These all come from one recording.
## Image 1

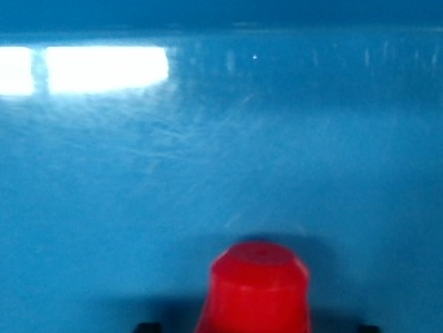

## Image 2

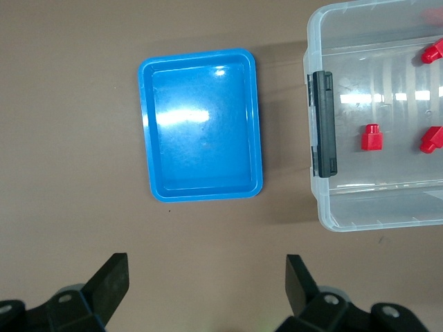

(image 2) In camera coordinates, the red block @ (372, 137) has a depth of 58 cm.
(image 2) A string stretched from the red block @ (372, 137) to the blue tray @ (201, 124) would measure 38 cm.
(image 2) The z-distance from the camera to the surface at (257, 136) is 60 cm.
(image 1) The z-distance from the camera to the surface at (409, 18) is 12 cm.
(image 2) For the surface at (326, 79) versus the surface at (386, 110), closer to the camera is the surface at (326, 79).
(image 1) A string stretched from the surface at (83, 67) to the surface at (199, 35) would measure 3 cm.
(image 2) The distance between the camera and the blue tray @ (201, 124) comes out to 63 cm.
